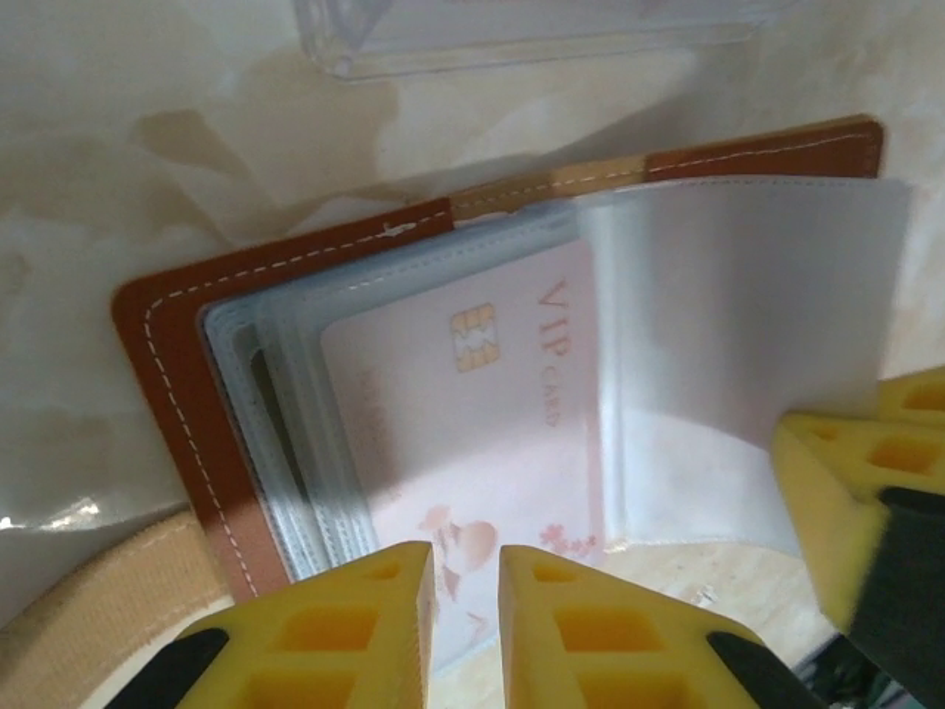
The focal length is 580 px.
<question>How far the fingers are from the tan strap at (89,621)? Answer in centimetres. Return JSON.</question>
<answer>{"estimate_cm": 6.6}</answer>
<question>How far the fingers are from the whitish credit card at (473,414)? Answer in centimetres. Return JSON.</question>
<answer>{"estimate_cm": 2.9}</answer>
